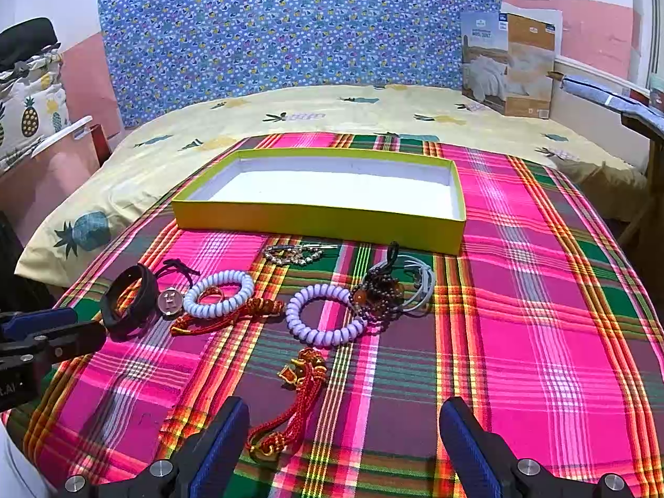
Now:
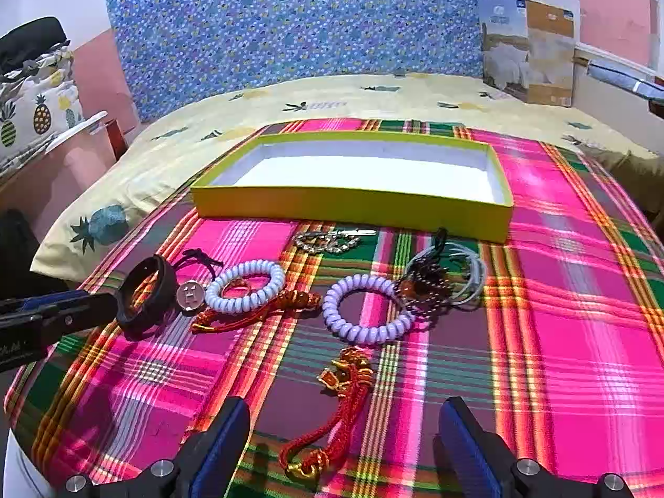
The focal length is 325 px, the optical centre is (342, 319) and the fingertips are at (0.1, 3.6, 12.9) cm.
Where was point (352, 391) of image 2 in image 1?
[307, 385]
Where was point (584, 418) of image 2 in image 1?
[525, 414]
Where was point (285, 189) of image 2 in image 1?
[257, 204]
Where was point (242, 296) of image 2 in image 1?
[216, 303]
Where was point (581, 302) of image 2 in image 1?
[529, 309]
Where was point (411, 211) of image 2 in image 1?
[371, 226]
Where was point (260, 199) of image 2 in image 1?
[234, 213]
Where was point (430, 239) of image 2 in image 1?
[386, 251]
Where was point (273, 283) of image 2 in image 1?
[243, 291]
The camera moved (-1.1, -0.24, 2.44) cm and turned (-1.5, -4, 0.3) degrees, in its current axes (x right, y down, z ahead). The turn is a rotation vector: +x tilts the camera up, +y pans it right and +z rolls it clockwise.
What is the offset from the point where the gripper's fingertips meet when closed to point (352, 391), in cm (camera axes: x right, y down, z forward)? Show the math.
Match in image 1: (307, 385)
Lens distortion: small
Without the rotation = (307, 385) rotated by (1.5, 4, -0.3) degrees = (330, 376)
Parallax in x = 330 - 352 = -22 px
Pixels from centre = 330 - 342 = -12 px
Depth = (focal length * move right - pixels from centre * move ahead) / parallax = (325 * (-1.1) - (-12) * 2.44) / (-22) = (-357.5 - (-29.28)) / (-22) = -328.22 / (-22) = 14.9 cm
Right of the camera = (x - centre x) * depth / focal length = (352 - 342) * 14.9 / 325 = 0.5 cm
Down from the camera = (y - centre y) * depth / focal length = (391 - 319) * 14.9 / 325 = 3.3 cm
Offset = (right, down, depth) - fingertips = (0.5, 3.3, 14.9) - (0.1, 3.6, 12.9) = (0.4, -0.3, 2.0) cm
Would closing now pinch that exact spot? no
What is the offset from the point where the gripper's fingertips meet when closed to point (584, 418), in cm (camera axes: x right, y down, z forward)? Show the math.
Match in image 1: (525, 414)
Lens distortion: too large to triangulate
Depth by eye ≈ 12.8 cm
Right of the camera ≈ 12.6 cm
Down from the camera ≈ 5.2 cm
Offset = (right, down, depth) - fingertips = (12.6, 5.2, 12.8) - (0.1, 3.6, 12.9) = (12.5, 1.6, -0.1) cm
Would closing now pinch that exact spot? no
